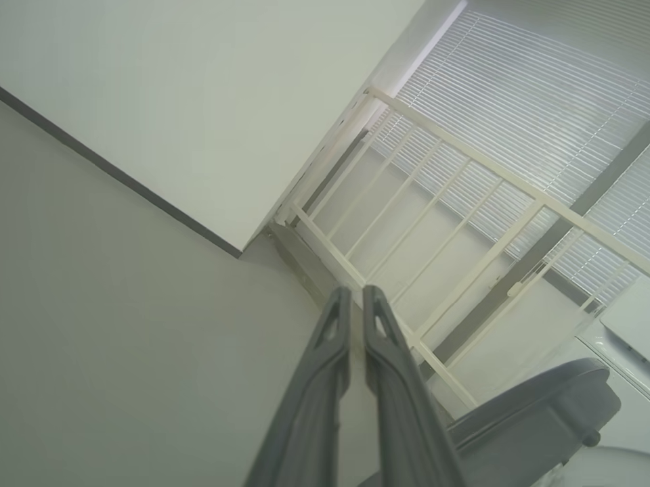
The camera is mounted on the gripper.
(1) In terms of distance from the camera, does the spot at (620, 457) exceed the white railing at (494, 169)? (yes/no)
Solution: No
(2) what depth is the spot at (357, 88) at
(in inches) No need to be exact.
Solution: 52 in
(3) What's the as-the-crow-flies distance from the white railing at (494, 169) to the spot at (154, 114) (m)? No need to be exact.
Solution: 1.42 m
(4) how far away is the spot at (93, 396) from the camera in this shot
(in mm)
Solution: 708 mm
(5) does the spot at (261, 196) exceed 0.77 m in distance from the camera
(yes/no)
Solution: Yes
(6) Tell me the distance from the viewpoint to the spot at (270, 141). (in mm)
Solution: 1414 mm
